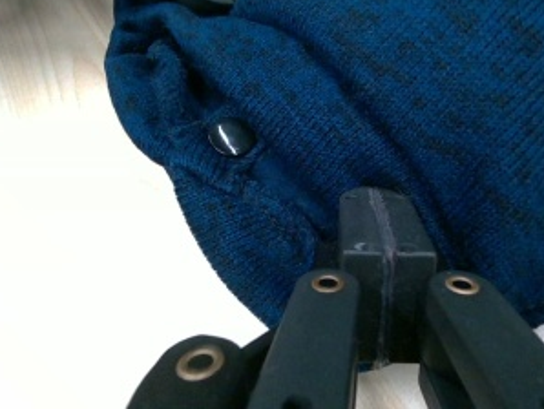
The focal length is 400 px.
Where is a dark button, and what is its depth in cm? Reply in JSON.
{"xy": [230, 137], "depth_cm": 9.8}
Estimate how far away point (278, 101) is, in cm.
9.5
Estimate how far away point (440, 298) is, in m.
0.06
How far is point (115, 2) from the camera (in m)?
0.15
